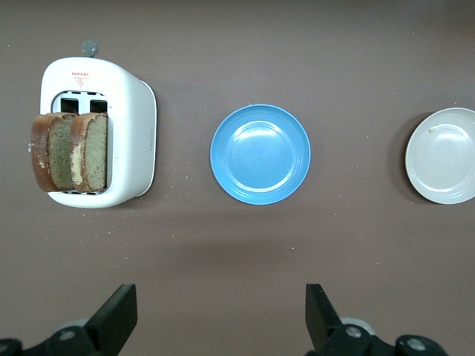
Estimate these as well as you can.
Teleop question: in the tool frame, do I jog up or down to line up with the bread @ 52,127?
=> up
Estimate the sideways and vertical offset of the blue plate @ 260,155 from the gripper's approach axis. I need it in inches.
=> right 2.0 in / up 3.1 in
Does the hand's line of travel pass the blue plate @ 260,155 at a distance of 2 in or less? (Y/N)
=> N
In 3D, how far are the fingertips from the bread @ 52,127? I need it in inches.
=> around 12.7 in
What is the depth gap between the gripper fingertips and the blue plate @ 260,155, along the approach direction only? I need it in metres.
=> around 0.430 m
